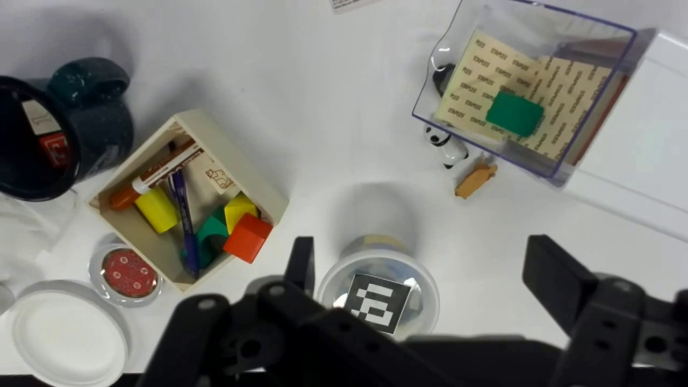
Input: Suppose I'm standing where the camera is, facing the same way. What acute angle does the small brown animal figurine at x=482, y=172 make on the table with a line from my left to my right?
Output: 45°
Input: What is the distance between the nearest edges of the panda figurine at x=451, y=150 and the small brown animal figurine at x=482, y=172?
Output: 15 millimeters
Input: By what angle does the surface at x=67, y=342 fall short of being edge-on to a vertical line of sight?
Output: 89°
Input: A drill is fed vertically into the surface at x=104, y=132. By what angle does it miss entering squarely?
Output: 86°
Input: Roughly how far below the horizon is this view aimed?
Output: 68°
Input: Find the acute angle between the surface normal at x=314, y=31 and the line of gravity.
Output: 0°
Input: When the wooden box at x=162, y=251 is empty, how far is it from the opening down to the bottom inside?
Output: 62 millimeters
